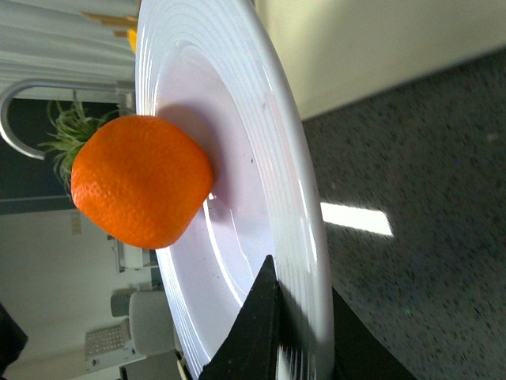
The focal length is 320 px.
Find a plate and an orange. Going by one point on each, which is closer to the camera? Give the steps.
Plate: at (267, 177), depth ~ 7.8 cm
Orange: at (141, 180), depth ~ 14.8 cm
Comparison: 7.8 < 14.8
Answer: plate
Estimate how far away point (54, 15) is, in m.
0.744
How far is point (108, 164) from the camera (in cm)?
14.5
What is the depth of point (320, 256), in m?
0.064
